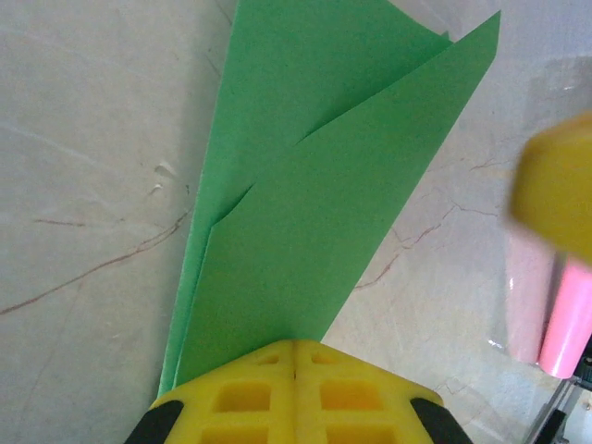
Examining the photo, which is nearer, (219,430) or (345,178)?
(219,430)

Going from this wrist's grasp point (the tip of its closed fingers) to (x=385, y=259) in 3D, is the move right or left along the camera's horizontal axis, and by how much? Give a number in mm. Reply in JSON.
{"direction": "right", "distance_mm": 29}

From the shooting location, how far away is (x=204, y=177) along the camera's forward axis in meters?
0.068

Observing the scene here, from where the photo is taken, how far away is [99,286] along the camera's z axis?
61 millimetres

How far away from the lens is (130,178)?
0.200 feet

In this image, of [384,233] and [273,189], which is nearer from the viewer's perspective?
[273,189]

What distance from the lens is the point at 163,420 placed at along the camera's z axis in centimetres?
5.8

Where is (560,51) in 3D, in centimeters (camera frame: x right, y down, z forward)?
(13.7, -8.7, 18.3)

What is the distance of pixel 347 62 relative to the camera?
0.083 m

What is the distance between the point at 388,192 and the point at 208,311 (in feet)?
0.189

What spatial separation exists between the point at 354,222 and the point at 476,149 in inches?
3.17

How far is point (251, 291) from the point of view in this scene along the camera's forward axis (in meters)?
0.078

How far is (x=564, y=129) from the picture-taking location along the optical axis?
61mm

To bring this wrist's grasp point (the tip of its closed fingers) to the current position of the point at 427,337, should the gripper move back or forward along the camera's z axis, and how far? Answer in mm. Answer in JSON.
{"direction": "forward", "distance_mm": 54}

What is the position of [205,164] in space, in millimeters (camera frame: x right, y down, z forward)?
(-16, -11, 67)

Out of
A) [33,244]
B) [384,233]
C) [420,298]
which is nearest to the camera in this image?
[33,244]

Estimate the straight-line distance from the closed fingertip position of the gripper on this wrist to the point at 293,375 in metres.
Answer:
0.022

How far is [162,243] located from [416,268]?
3.72 inches

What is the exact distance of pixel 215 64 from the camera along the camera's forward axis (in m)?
0.067

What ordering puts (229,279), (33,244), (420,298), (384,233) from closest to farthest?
(33,244)
(229,279)
(384,233)
(420,298)

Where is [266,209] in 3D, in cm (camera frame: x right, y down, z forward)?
(-0.5, -0.3, 7.6)

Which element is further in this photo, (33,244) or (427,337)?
(427,337)

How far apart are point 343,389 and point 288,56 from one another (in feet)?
0.220

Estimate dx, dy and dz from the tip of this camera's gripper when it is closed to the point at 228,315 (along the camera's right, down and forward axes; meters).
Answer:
(-0.014, -0.016, -0.017)

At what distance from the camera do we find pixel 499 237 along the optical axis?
17.8 cm

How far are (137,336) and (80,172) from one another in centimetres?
3.1
